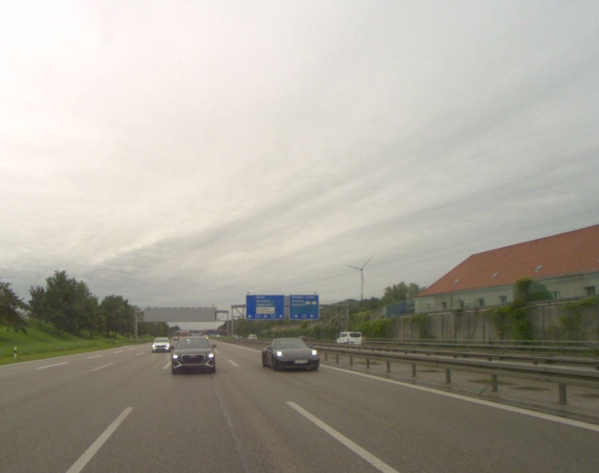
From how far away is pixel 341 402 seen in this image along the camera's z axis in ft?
34.2

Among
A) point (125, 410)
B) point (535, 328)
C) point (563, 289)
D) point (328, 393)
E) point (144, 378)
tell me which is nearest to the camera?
point (125, 410)

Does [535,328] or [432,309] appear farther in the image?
[432,309]

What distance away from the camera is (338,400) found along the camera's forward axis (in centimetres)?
1072

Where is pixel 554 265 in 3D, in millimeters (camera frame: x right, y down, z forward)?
(24086, 3627, 53268)

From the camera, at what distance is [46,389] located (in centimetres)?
1293

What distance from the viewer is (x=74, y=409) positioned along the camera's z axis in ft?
30.2

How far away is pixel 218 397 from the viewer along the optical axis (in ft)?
36.9

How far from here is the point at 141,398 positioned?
11.1 metres

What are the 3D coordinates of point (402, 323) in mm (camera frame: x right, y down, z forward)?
(13431, 12359, 67719)

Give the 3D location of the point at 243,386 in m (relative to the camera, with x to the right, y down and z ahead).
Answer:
(-1.70, 4.50, 13.44)

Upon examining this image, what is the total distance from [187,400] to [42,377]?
1057 cm

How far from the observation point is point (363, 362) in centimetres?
2208

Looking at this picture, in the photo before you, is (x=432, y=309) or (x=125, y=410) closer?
(x=125, y=410)

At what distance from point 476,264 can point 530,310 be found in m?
23.1

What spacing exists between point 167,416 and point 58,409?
286cm

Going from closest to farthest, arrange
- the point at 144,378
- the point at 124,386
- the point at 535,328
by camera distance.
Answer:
the point at 124,386
the point at 144,378
the point at 535,328

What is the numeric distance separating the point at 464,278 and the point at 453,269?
4892 millimetres

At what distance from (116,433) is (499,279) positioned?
56.9m

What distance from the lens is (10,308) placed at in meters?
52.1

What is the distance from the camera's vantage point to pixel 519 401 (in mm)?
10790

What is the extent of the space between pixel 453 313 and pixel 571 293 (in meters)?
10.5

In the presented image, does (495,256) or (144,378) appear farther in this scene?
(495,256)
